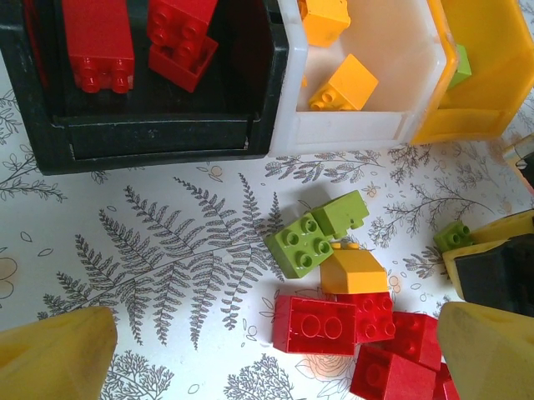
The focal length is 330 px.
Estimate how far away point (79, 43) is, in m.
0.165
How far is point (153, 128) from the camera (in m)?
0.163
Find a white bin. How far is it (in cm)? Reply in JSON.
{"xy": [392, 37], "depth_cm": 23.9}
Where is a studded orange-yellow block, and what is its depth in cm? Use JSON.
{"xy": [347, 91], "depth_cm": 23.3}
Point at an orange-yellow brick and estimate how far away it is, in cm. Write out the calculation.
Location: (351, 271)
Endpoints: (320, 271), (385, 271)
Size in the image = 385 - 320 = 65 px
Actual size ~ 4.2 cm
Distance from the camera = focal length * actual size / size in the image = 330 * 4.2 / 65 = 21.3 cm
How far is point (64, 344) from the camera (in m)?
0.073
